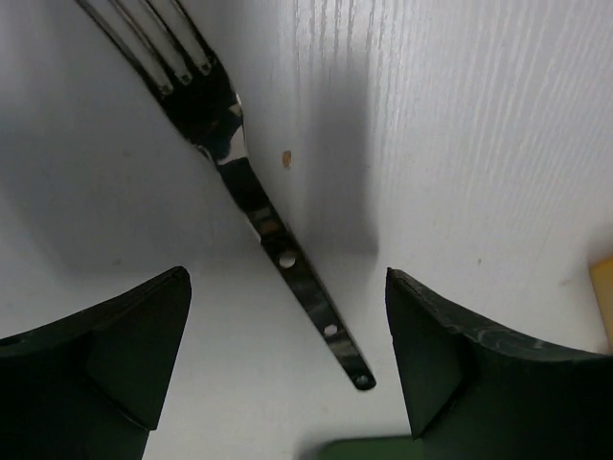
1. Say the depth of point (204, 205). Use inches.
Roughly 5.5 in
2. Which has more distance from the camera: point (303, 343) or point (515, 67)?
Point (303, 343)
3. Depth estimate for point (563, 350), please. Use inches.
Roughly 2.7 in
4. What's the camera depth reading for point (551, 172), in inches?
Roughly 5.9 in
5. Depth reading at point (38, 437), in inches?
Roughly 2.7 in
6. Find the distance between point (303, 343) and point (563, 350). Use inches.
Roughly 5.2 in
